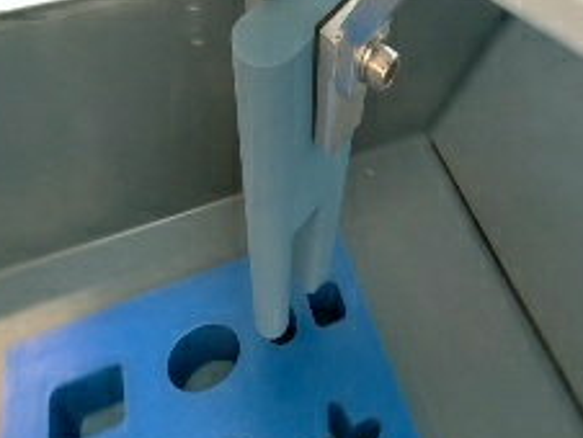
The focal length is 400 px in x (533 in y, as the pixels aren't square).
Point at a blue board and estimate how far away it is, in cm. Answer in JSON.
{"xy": [272, 416], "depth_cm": 23.6}
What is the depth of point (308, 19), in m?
0.118
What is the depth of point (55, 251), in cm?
33.8
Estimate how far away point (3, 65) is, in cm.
26.5
